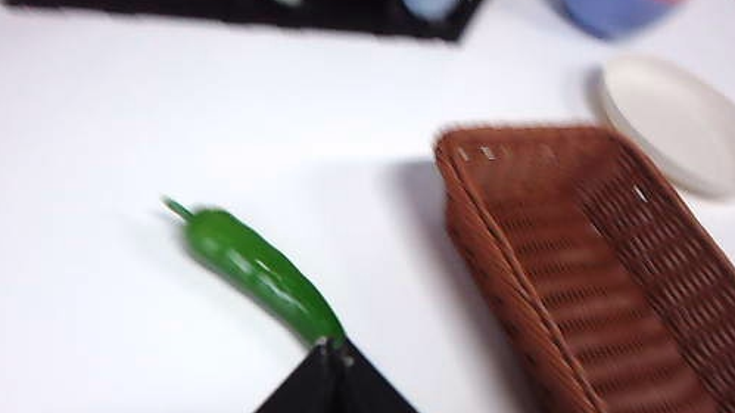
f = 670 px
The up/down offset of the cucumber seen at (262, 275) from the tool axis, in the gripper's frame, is 83 mm down.
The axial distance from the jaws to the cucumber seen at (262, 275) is 222 mm.
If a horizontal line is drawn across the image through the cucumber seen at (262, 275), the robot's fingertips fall below it.
